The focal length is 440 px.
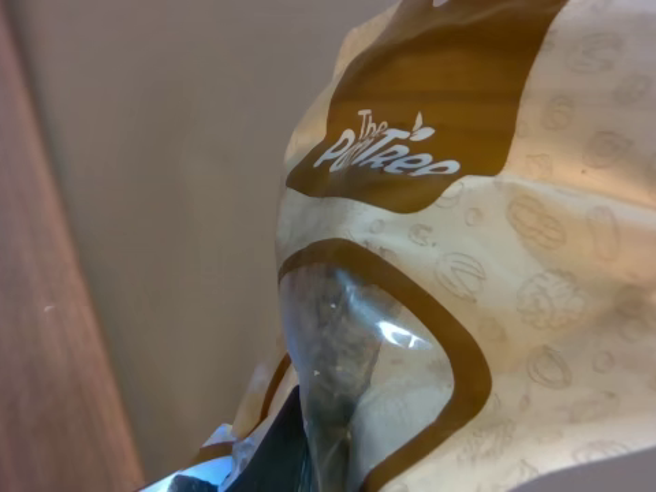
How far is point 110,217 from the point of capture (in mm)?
316

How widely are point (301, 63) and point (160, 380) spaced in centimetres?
22.7

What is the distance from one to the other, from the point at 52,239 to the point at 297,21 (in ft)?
0.72

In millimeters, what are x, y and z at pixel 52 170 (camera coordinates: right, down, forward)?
(-202, -56, 327)

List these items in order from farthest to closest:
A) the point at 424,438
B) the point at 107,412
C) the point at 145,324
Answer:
the point at 145,324 → the point at 107,412 → the point at 424,438

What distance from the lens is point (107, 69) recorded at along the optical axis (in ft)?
1.09

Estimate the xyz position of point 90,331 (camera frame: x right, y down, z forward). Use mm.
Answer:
(-156, 56, 294)

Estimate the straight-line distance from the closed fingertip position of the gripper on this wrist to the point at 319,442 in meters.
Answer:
0.02

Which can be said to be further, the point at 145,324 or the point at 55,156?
the point at 55,156

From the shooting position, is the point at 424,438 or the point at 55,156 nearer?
the point at 424,438

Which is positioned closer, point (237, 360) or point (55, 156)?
point (237, 360)

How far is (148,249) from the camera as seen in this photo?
30.5 centimetres

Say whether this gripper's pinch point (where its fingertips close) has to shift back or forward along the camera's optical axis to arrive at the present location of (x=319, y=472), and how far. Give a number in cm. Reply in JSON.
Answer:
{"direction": "back", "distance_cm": 2.3}

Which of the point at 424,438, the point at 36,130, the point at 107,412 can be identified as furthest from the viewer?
the point at 36,130

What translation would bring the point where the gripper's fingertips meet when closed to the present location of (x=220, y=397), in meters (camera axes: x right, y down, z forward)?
(-0.069, 0.060, 0.184)

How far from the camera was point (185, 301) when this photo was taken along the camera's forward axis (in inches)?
11.54

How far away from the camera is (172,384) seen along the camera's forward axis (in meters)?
0.29

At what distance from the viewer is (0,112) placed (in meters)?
0.30

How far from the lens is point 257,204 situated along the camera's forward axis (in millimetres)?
287

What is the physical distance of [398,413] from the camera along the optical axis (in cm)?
6.8

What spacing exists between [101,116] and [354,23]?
0.20m

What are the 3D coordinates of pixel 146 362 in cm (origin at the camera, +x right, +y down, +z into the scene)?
(-11.9, 7.7, 29.3)

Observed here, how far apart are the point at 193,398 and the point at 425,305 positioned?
252 mm

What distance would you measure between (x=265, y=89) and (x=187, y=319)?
0.525ft

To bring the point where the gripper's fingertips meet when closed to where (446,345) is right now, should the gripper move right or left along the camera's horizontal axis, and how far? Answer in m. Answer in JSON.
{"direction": "right", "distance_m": 0.017}

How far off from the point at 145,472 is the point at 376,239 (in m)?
0.28

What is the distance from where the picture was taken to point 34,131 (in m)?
0.33
